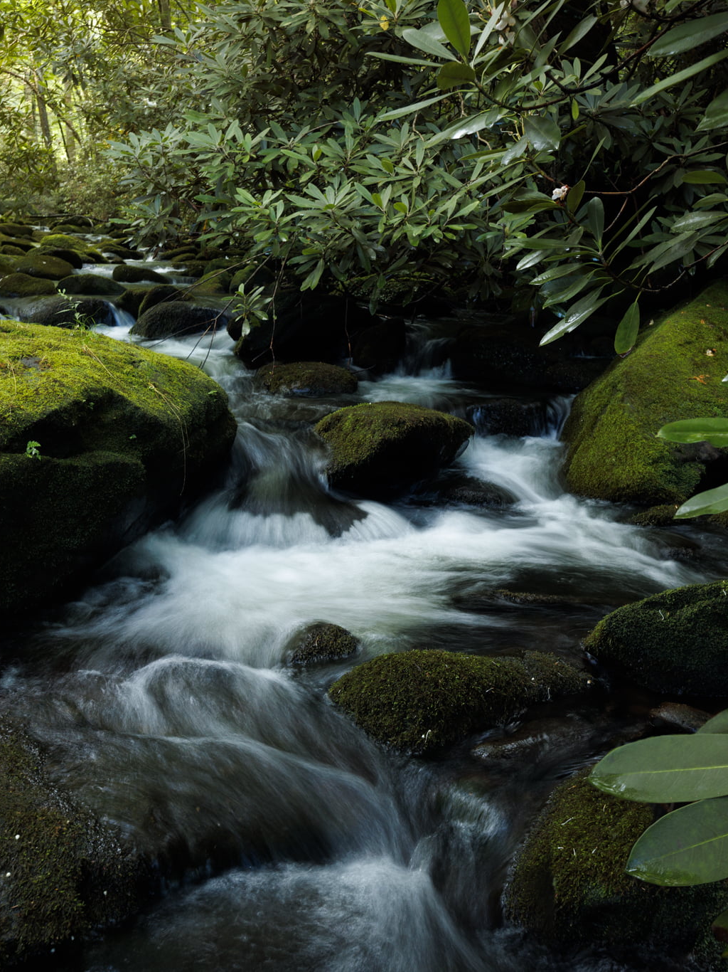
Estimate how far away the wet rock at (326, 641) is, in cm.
332.8
